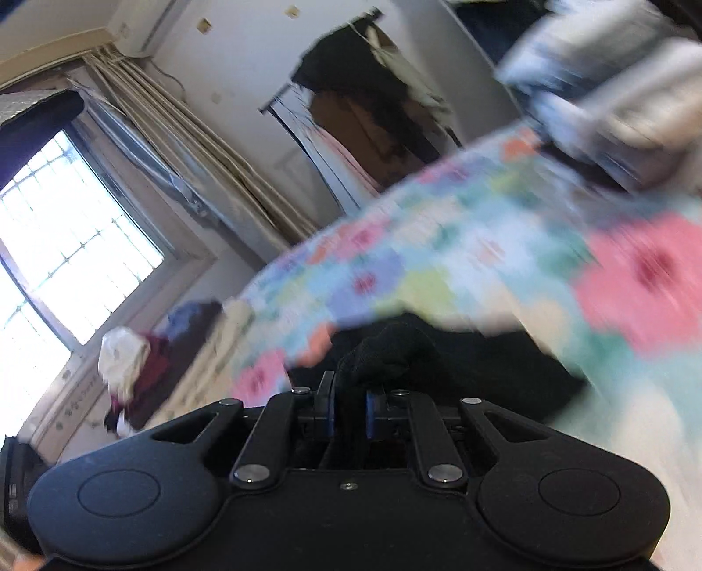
Q: I need the actual distance from point <475, 289> to point <130, 265>, not the on-screen one. In centimetres, please. A rough figure will do.
A: 163 centimeters.
Q: Who is nearer to the camera, point <130, 265> or point <503, 443>?
A: Point <503, 443>.
Q: From this vantage point, how far off is point <268, 130>, in centimetres? A rough figure will do.
A: 143 centimeters.
Q: How far into the scene is point <235, 142>, counting from the camera, in centimetres? A rough figure will do.
A: 152 centimeters.
Q: Measure the straight-line distance from point <192, 57> to point <192, 213>. In centimetres, please. A rough figure will do.
A: 89 centimeters.
Q: Out of point <192, 213> and point <475, 289>, which one is the farther away?
A: Point <192, 213>.
Q: What's the distance to point <192, 57> from the camera position, in centimetres? A rough figure will do.
A: 122 centimeters.
